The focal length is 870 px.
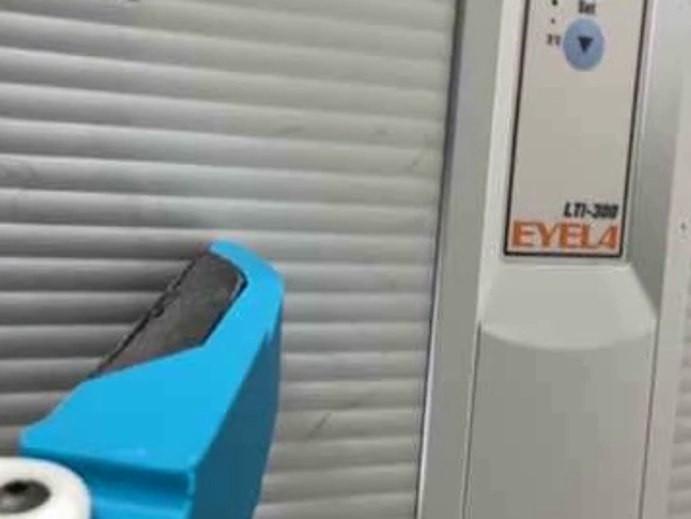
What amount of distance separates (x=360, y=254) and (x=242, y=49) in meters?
0.060

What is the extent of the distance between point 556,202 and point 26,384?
149 mm

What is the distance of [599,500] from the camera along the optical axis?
267mm

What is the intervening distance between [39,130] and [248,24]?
54 millimetres

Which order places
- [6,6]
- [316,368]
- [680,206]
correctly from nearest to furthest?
[6,6] < [316,368] < [680,206]

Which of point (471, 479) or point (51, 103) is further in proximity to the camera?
point (471, 479)

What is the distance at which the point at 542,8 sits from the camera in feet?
0.778

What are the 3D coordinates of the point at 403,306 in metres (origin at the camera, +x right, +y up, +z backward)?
(0.015, -0.012, -0.231)

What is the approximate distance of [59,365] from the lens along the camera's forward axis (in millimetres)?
199

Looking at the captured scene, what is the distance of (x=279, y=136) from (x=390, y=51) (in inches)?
1.43

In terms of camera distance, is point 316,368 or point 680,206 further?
point 680,206

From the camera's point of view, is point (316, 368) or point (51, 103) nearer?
point (51, 103)

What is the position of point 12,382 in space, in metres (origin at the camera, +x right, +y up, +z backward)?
(-0.075, -0.028, -0.195)

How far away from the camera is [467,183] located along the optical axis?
230mm

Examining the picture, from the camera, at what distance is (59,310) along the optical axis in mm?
196

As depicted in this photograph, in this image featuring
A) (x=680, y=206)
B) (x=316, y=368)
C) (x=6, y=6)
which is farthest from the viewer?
(x=680, y=206)

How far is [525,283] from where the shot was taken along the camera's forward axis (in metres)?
0.248

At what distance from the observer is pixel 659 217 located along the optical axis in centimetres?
26.2

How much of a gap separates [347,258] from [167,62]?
6.7cm

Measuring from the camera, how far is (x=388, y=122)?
221mm

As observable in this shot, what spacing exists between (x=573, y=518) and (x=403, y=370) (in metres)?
0.073

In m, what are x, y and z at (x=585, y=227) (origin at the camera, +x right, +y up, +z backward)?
(0.069, 0.009, -0.255)

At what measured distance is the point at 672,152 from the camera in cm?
25.9
